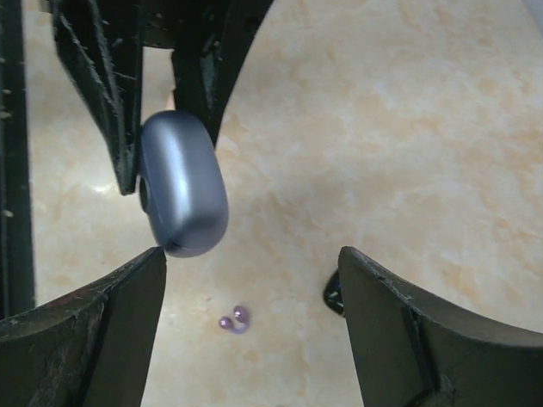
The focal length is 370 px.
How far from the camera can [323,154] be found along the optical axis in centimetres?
45.4

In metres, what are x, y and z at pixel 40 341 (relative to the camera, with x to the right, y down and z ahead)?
(-0.040, 0.024, 0.062)

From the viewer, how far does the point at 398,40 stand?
51.7cm

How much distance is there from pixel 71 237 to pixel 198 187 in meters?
0.326

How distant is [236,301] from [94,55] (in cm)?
29.5

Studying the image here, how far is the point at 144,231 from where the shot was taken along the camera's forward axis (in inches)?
16.16

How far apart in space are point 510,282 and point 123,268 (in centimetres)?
44.2

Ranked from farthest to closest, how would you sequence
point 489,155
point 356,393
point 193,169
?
point 489,155, point 356,393, point 193,169

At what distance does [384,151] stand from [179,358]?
1.092 ft

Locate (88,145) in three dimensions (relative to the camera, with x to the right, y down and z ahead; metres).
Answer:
(-0.219, -0.069, 0.438)

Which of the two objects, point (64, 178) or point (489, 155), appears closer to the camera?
point (64, 178)

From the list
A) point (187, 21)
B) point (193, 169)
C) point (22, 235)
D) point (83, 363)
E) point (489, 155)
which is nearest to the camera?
point (83, 363)

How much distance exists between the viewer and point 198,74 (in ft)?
0.567

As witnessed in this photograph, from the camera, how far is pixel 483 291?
415 millimetres

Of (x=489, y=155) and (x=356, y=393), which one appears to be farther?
(x=489, y=155)

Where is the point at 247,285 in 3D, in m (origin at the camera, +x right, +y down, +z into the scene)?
(-0.026, 0.088, 0.400)

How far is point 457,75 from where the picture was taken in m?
0.505

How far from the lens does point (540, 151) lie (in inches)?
18.75

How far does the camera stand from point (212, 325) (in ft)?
1.262

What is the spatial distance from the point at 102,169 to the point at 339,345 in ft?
1.081

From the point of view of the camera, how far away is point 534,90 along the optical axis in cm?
50.6

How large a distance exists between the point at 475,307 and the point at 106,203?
427 mm

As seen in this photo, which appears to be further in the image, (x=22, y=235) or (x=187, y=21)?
(x=22, y=235)
